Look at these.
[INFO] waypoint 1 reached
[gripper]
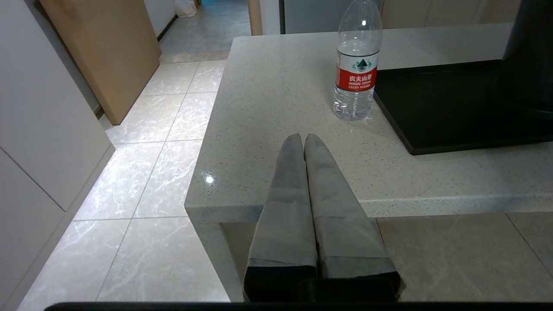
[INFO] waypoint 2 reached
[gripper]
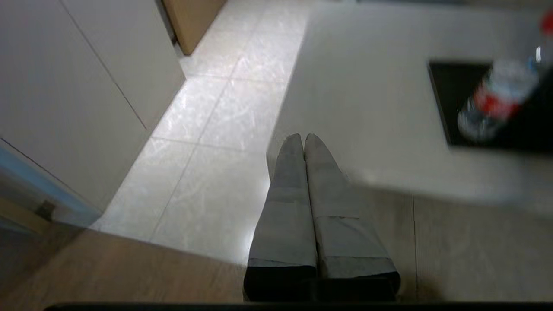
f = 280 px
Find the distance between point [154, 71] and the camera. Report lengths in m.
Roughly 1.76 metres

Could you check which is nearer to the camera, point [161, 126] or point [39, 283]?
Point [39, 283]

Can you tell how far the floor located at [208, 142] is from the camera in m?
Roughly 1.75 metres

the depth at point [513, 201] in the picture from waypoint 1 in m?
Roughly 0.37 metres

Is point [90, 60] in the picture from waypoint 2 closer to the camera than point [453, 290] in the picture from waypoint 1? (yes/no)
No

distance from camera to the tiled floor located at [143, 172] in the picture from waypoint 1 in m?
Roughly 1.75 metres

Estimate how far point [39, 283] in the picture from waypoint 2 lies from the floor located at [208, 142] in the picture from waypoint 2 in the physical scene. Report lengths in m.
Roughly 1.07 metres

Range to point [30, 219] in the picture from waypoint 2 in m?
Roughly 1.38 metres

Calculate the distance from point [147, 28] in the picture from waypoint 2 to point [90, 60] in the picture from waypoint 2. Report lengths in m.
Roughly 0.45 metres

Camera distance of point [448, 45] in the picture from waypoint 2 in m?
Roughly 0.71 metres

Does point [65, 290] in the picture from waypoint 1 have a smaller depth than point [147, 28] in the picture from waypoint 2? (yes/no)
Yes

